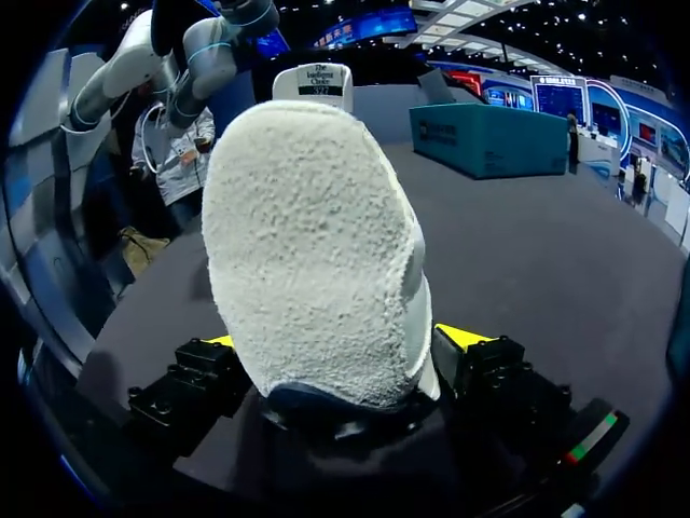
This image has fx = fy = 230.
Need depth of the surface at (196, 237) from the camera. (Unit: millimetres)
Answer: 350mm from the camera.
Need depth of the surface at (408, 175) from the camera. (Unit: millimetres)
Answer: 423mm from the camera.
Need depth of the surface at (472, 297) from the camera. (Unit: millimetres)
Answer: 147mm from the camera.
Need depth of the surface at (334, 99) from the camera. (Unit: millimetres)
Answer: 143mm from the camera.
Need depth of the surface at (468, 376) from the camera. (Unit: millimetres)
Answer: 65mm from the camera.
Need depth of the surface at (376, 114) from the camera. (Unit: millimetres)
Answer: 2226mm from the camera.
Guess how far the surface at (259, 272) is from the lens. (Unit: millimetres)
Answer: The depth is 49mm.
